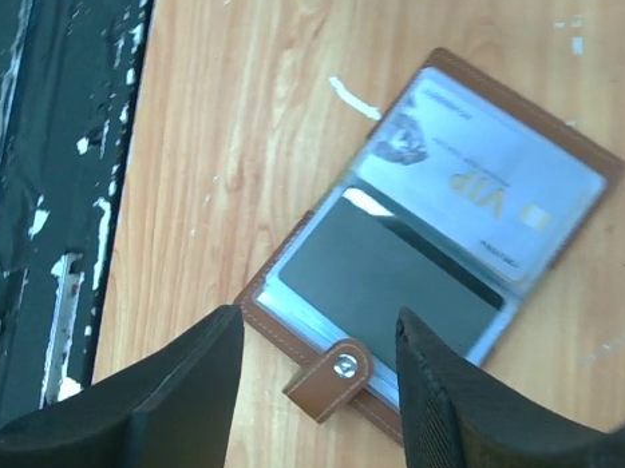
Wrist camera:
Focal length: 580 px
### What is the separation between the fingertips and the black mounting rail at (x=42, y=170)? In inches, please.
approximately 8 in

